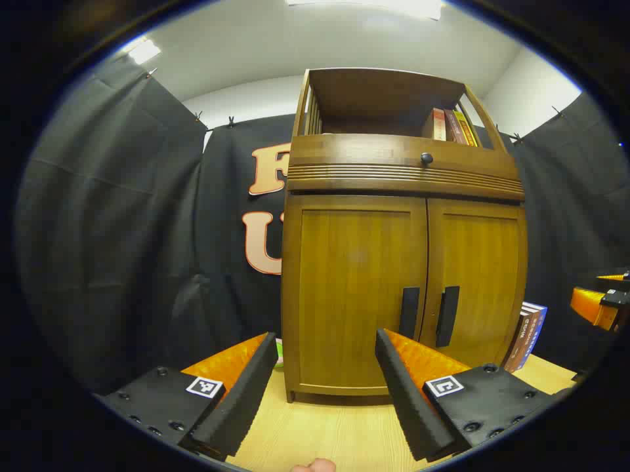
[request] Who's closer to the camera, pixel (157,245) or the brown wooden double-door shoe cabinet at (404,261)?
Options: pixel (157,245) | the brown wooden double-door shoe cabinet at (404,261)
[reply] the brown wooden double-door shoe cabinet at (404,261)
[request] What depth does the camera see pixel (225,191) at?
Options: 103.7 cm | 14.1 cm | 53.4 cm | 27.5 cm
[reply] 103.7 cm
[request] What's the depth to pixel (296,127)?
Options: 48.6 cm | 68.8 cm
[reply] 48.6 cm
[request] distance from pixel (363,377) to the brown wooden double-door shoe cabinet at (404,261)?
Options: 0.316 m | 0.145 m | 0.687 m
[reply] 0.316 m
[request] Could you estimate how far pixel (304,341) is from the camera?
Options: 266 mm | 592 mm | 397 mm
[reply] 397 mm
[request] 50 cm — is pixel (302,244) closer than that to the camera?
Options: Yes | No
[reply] Yes
